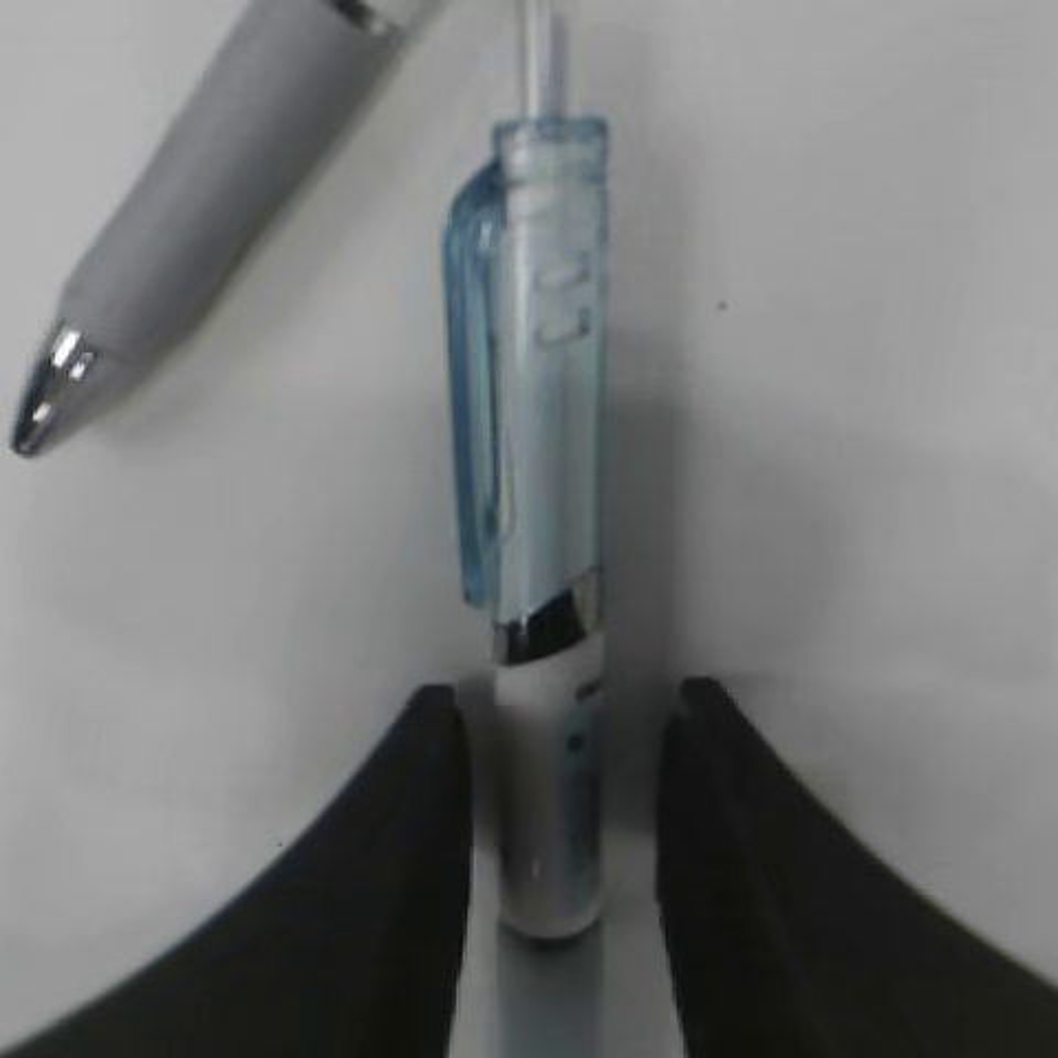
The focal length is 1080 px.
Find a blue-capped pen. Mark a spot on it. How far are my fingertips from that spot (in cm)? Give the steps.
Where the fingertips would meet: at (558, 714), depth ≈ 12.1 cm
Blue-capped pen: at (532, 441), depth ≈ 10.0 cm
Forward = object depth - fingertip depth = 10.0 - 12.1 = -2.1 cm
Right of the fingertips ≈ -0.2 cm
Down from the fingertips ≈ -3.0 cm
Straight-line distance = √(forward² + right² + down²) = √((-2.1)² + (-0.2)² + (-3.0)²) = 3.7 cm
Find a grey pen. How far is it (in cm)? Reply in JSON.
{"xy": [223, 186], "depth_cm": 10.0}
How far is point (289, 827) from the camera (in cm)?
12.9
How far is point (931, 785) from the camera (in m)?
0.123
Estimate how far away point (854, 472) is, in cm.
11.3
